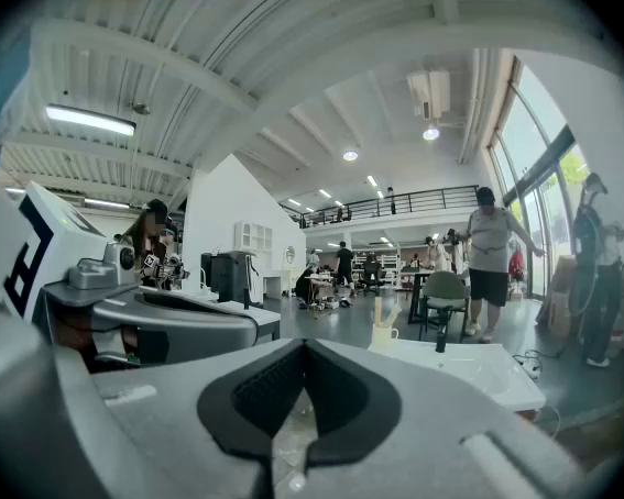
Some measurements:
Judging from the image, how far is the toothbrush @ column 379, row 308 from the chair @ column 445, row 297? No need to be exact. 1.23 meters.
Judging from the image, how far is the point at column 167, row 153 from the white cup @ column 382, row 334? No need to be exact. 3.47 meters.
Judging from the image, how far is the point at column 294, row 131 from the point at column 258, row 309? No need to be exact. 6.88 meters.
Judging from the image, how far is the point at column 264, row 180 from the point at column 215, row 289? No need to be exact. 7.55 meters.
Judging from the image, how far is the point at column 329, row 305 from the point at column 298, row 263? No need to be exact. 2.60 meters.
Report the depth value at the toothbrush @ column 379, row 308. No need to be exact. 0.67 meters.
